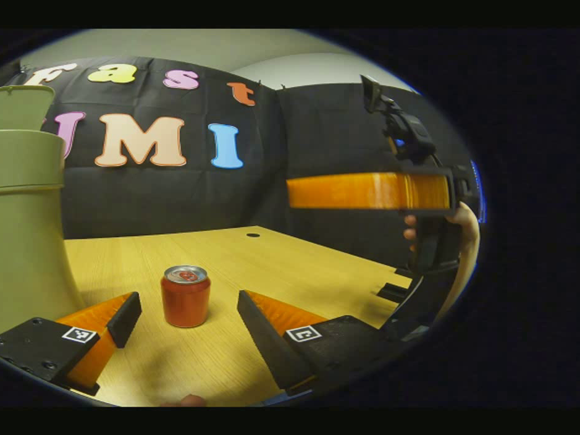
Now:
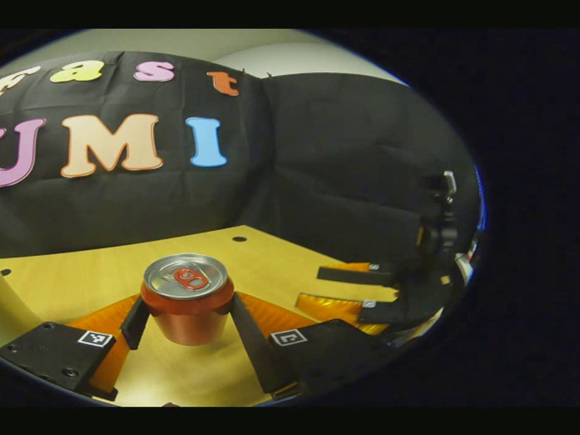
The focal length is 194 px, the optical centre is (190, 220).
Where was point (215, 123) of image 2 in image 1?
[234, 129]
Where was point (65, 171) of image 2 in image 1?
[98, 160]
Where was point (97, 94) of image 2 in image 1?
[131, 96]
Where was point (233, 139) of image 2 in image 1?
[250, 145]
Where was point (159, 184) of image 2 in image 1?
[182, 181]
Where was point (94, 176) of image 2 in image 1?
[125, 168]
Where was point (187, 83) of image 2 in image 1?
[209, 91]
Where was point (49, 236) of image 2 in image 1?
[73, 220]
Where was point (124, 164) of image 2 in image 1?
[152, 159]
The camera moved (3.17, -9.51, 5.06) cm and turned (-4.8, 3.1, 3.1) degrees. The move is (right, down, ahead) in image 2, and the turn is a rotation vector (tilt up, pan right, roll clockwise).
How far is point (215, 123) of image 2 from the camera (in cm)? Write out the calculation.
Match in image 1: (234, 129)
Lens distortion: too large to triangulate
Depth by eye ≈ 74.4 cm
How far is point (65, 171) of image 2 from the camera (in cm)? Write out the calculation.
Match in image 1: (98, 160)
Lens distortion: too large to triangulate
Depth by eye ≈ 54.8 cm
